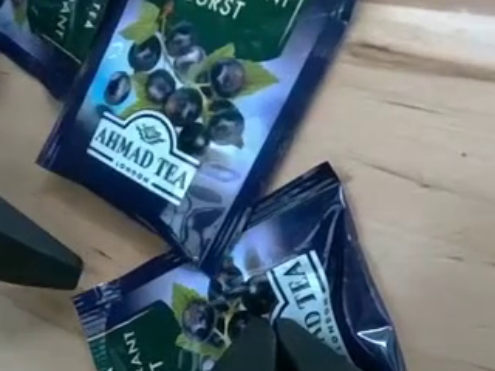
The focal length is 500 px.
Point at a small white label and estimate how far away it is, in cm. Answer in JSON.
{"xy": [132, 144], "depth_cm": 10.9}
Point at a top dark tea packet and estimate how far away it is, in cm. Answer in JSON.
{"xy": [189, 96], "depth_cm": 10.4}
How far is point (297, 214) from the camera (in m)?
0.10
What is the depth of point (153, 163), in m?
0.11
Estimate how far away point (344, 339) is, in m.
0.09
